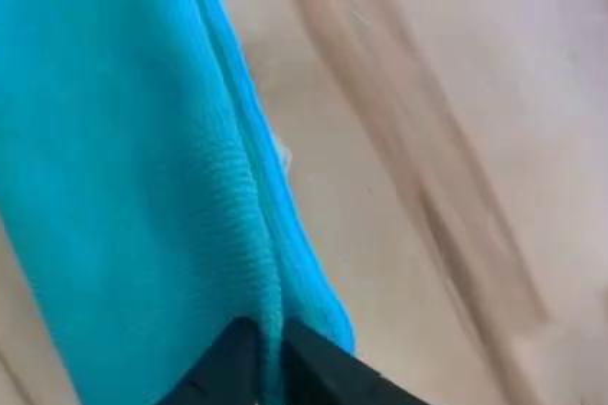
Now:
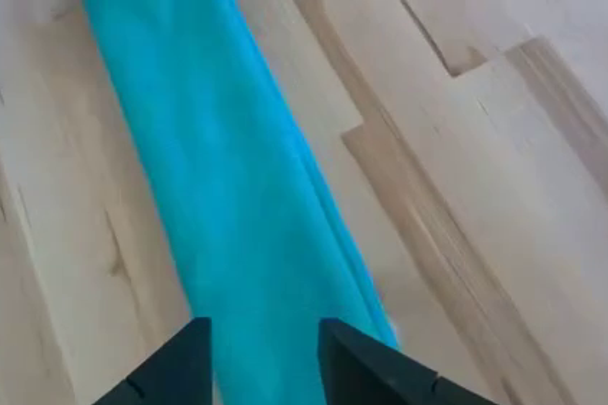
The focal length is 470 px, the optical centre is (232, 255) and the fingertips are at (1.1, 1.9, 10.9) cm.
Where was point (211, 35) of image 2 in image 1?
out of view
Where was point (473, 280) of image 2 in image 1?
[382, 43]
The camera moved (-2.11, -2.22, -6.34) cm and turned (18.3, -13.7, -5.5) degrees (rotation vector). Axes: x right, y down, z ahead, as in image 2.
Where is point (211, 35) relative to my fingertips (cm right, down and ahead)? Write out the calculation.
Same point in image 1: out of view, so can't triangulate
Depth by eye ~ 23.6 cm
Right of the camera = (x - centre x) * depth / focal length = (211 - 232) * 23.6 / 470 = -1.1 cm
Down from the camera = (y - centre y) * depth / focal length = (35 - 255) * 23.6 / 470 = -11.0 cm
Offset = (right, down, depth) - fingertips = (-1.1, -11.0, 23.6) - (1.1, 1.9, 10.9) = (-2.2, -12.9, 12.7) cm
Would the fingertips close on that exact spot? no
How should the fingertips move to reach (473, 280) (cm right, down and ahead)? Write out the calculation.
Same point in image 1: (382, 43)
Lens distortion: small
Without the rotation = (382, 43) rotated by (-18.3, 13.7, 5.5) degrees = (513, 213)
Parallax in y = 213 - 280 = -67 px
Pixels from centre = 213 - 255 = -42 px
Depth = (focal length * move down - pixels from centre * move ahead) / parallax = (470 * (-2.22) - (-42) * (-6.34)) / (-67) = (-1043.4 - 266.28) / (-67) = -1309.68 / (-67) = 19.5 cm
Right of the camera = (x - centre x) * depth / focal length = (473 - 232) * 19.5 / 470 = 10.0 cm
Down from the camera = (y - centre y) * depth / focal length = (280 - 255) * 19.5 / 470 = 1.0 cm
Offset = (right, down, depth) - fingertips = (10.0, 1.0, 19.5) - (1.1, 1.9, 10.9) = (8.9, -0.9, 8.6) cm
Would the fingertips close on that exact spot? no
